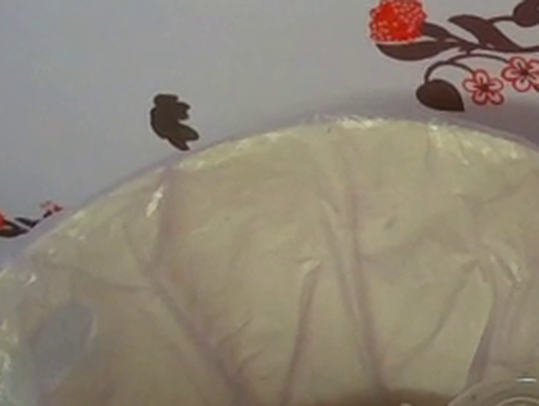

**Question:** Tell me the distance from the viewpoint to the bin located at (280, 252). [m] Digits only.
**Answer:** 0.377

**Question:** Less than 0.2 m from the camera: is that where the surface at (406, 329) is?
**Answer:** no

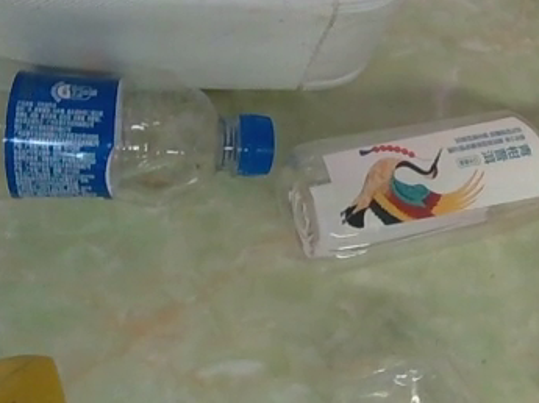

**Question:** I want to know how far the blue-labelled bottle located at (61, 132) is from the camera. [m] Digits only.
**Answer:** 0.262

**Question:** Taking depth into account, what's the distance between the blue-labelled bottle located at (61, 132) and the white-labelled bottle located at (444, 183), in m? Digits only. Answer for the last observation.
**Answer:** 0.167

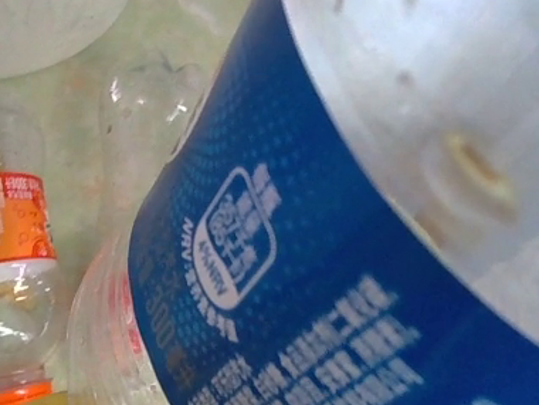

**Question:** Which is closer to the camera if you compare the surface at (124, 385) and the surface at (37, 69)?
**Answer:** surface at (124, 385)

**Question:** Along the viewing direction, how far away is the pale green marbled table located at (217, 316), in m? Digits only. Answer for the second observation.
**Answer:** 0.307

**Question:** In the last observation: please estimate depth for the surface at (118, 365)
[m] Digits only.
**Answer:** 0.074

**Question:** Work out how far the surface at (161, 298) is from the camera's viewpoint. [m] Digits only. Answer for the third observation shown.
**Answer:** 0.065

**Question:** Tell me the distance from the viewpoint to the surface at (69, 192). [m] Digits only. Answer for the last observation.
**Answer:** 0.311

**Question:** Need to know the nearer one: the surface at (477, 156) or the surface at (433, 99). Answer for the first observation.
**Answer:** surface at (477, 156)

